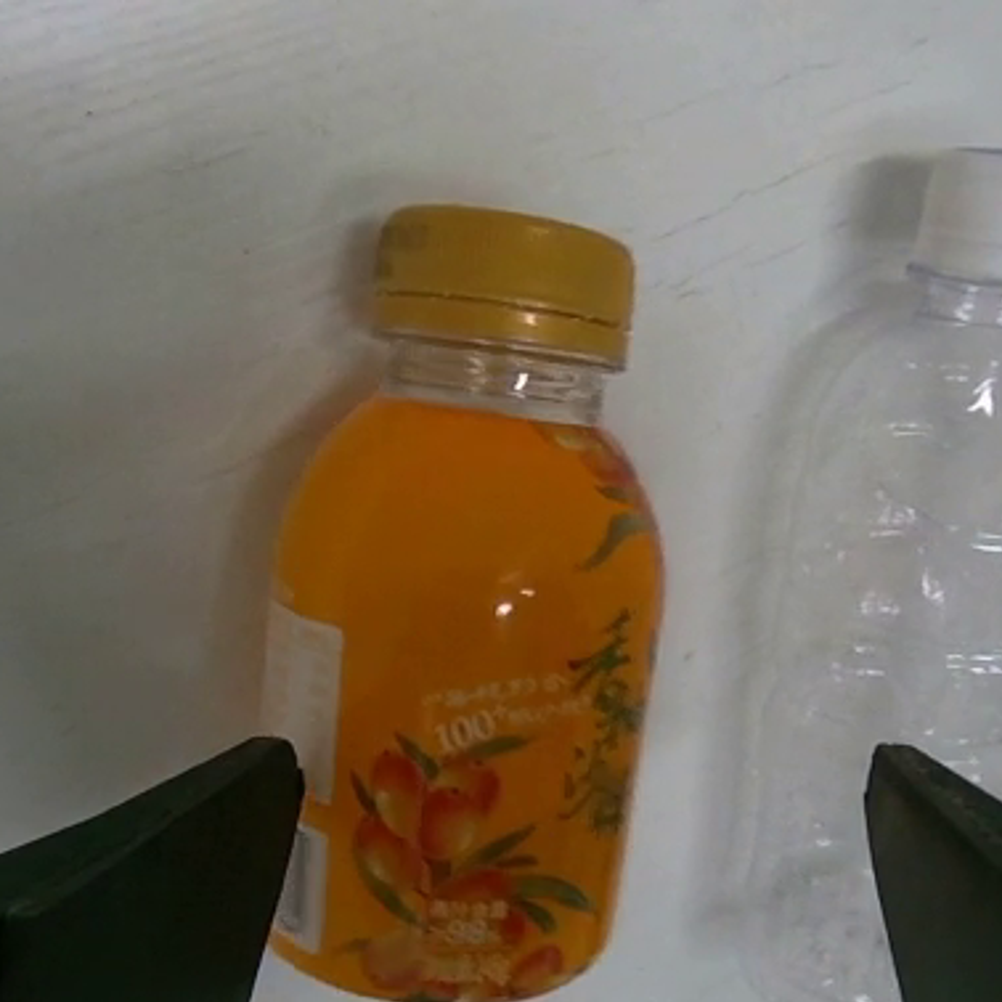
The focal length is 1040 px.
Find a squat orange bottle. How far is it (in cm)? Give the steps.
Pixel: (470, 719)
Edge pixels: (275, 585), (656, 633)
Apparent size = sqrt((656 - 275)**2 + (633 - 585)**2) = 384 px
Actual size ~ 5.7 cm
Distance from the camera = focal length * actual size / apparent size = 1040 * 5.7 / 384 = 15.4 cm
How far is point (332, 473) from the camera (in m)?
0.15
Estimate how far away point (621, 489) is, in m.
0.16
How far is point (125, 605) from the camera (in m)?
0.18
